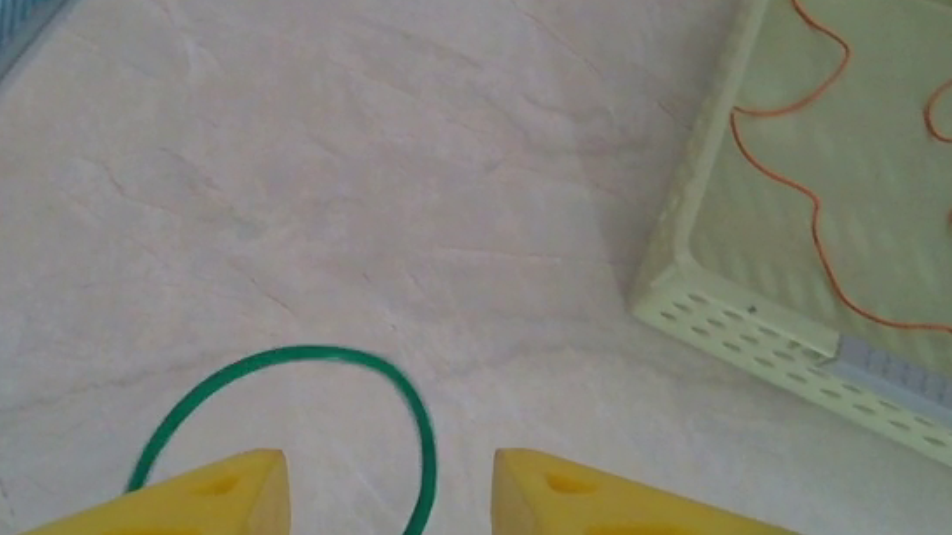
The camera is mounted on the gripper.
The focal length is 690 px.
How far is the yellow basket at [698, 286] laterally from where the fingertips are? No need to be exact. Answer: Something like 11 cm to the right.
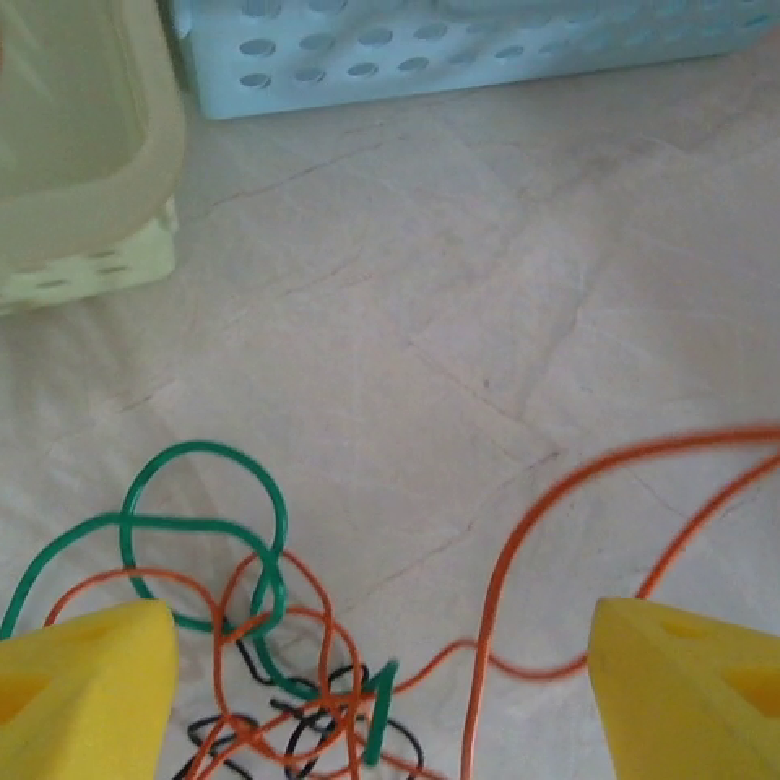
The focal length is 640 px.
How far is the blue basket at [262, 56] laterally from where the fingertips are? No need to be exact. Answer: Something like 3 cm to the left.
